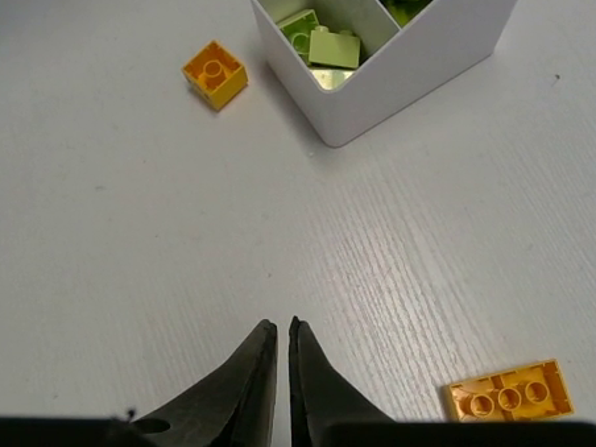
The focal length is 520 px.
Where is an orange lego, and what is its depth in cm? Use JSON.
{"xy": [525, 393], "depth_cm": 29.3}
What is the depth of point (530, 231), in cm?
33.4
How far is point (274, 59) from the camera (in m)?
0.35
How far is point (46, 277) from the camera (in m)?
0.35
